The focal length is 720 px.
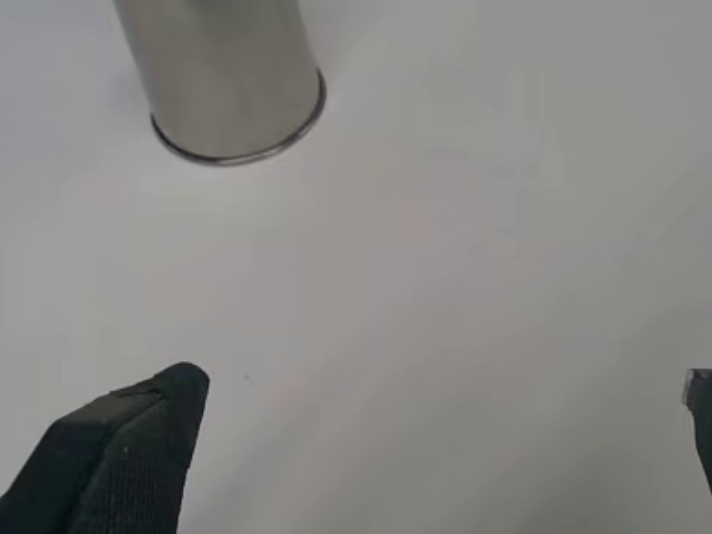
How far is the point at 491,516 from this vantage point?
13.9 centimetres

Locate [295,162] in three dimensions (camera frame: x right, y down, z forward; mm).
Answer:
(-18, -32, 225)

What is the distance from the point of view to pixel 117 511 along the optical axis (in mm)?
70

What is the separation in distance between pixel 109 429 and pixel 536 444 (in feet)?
0.319

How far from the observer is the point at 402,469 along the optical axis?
0.493 ft

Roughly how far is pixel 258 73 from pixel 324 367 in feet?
0.298

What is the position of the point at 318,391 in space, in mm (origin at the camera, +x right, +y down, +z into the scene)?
(-9, 29, 167)

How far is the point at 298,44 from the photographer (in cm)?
22.2

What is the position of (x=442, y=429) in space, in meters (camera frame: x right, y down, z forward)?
(0.019, 0.036, 0.155)

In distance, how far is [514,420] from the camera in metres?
0.151

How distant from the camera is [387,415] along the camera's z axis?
160mm

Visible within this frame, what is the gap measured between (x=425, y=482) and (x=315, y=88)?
0.137 metres

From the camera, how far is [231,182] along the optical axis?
8.81 inches

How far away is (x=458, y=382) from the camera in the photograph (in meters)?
0.162

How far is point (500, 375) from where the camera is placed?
0.161m
